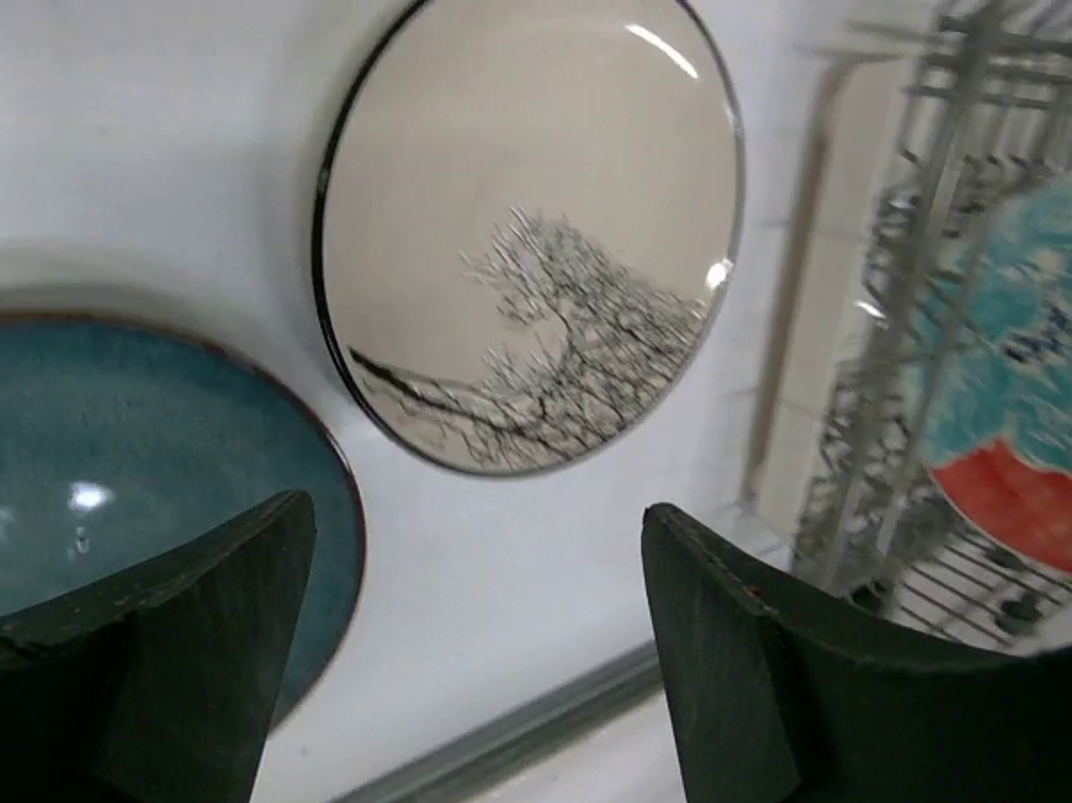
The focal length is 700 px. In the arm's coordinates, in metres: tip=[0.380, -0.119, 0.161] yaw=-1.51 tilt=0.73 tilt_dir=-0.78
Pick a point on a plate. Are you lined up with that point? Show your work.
Plate: at (531, 177)
Where the gripper would land if lowered vertically: (269, 343)
Gap right in the picture: about 0.117 m
Gap up in the picture: about 0.055 m
Picture right, in the arm's axes = (cos(yaw), sin(yaw)) = (cos(-1.51), sin(-1.51)) = (0.061, -0.998)
Picture up, in the arm's axes = (-sin(yaw), cos(yaw)) = (0.998, 0.061)
Move = gap right * picture right + gap up * picture up = 0.117 * (0.061, -0.998) + 0.055 * (0.998, 0.061) = (0.062, -0.113) m
Goal = tip + move = (0.380, -0.119) + (0.062, -0.113) = (0.442, -0.232) m
Length of the move = sqrt(0.062^2 + (-0.113)^2) = 0.129 m
Lined up (within 0.02 m)? 0.129 >= 0.02, so no
